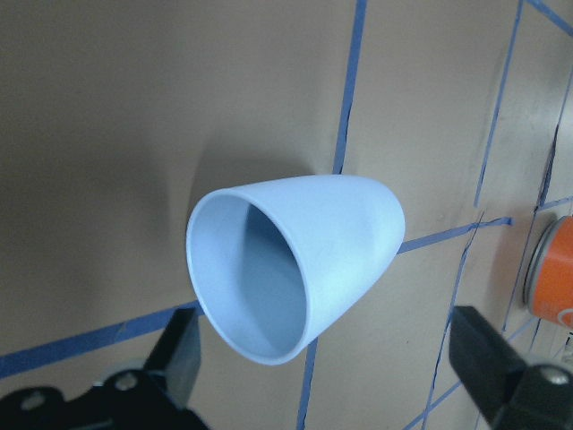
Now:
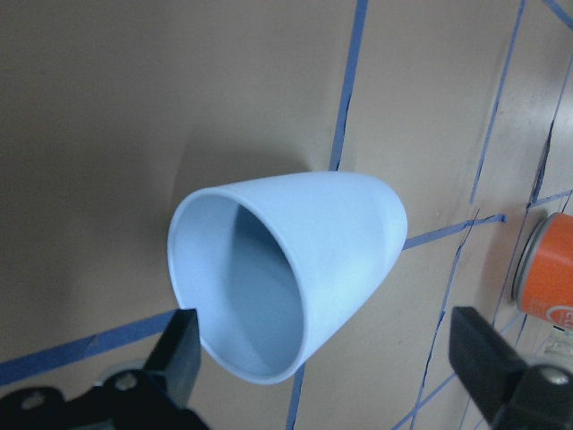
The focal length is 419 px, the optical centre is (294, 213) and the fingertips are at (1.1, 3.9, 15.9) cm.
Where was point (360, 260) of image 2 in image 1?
[359, 253]
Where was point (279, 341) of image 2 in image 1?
[287, 325]
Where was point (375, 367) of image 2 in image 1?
[383, 366]
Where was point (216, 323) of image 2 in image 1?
[229, 312]
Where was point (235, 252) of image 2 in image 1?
[247, 248]
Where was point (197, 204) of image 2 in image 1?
[212, 204]
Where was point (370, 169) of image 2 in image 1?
[372, 174]
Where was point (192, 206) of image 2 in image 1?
[207, 206]
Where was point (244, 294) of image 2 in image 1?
[255, 285]
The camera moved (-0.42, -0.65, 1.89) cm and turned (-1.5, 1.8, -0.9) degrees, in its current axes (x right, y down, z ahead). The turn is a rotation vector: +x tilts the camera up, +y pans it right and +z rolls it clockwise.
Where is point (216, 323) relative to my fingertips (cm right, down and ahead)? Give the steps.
In image 1: (229, 312)
Lens distortion: small
Without the rotation = (229, 312) rotated by (1.5, -1.8, 0.9) degrees = (214, 300)
Parallax in y = 300 - 323 = -23 px
Pixels from centre = 300 - 213 = 87 px
Depth = (focal length · move down - pixels from centre · move ahead) / parallax = (419 · (-0.65) - 87 · 1.89) / (-23) = (-272.35 - 164.43) / (-23) = -436.78 / (-23) = 19.0 cm
Right of the camera = (x - centre x) · depth / focal length = (216 - 294) · 19.0 / 419 = -3.5 cm
Down from the camera = (y - centre y) · depth / focal length = (323 - 213) · 19.0 / 419 = 5.0 cm
Offset = (right, down, depth) - fingertips = (-3.5, 5.0, 19.0) - (1.1, 3.9, 15.9) = (-4.6, 1.1, 3.1) cm
Is that point where the fingertips would close? no
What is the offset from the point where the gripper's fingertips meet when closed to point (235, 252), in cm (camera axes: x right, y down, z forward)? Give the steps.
In image 1: (247, 248)
Lens distortion: small
Without the rotation = (247, 248) rotated by (1.5, -1.8, 0.9) degrees = (233, 236)
Parallax in y = 236 - 252 = -16 px
Pixels from centre = 236 - 213 = 23 px
Depth = (focal length · move down - pixels from centre · move ahead) / parallax = (419 · (-0.65) - 23 · 1.89) / (-16) = (-272.35 - 43.47) / (-16) = -315.82 / (-16) = 19.7 cm
Right of the camera = (x - centre x) · depth / focal length = (235 - 294) · 19.7 / 419 = -2.8 cm
Down from the camera = (y - centre y) · depth / focal length = (252 - 213) · 19.7 / 419 = 1.8 cm
Offset = (right, down, depth) - fingertips = (-2.8, 1.8, 19.7) - (1.1, 3.9, 15.9) = (-3.9, -2.1, 3.8) cm
Is that point where the fingertips would close? no
